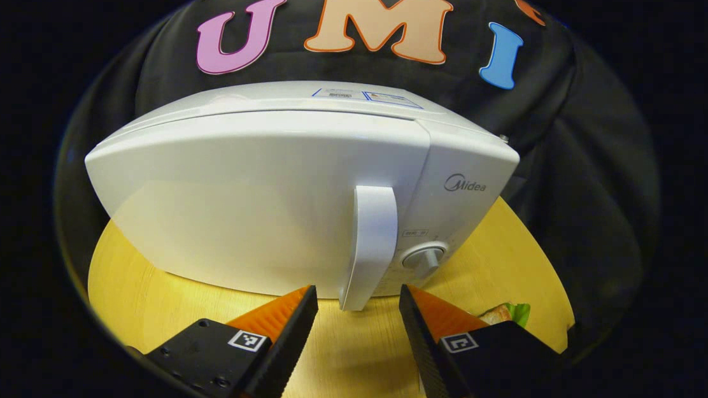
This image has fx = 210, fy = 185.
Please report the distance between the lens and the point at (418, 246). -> 15.3 cm.
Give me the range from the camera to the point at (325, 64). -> 38.4 cm.
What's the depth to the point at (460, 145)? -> 9.2 cm.
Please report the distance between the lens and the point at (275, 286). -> 19.4 cm.
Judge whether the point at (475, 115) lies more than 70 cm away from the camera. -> No.
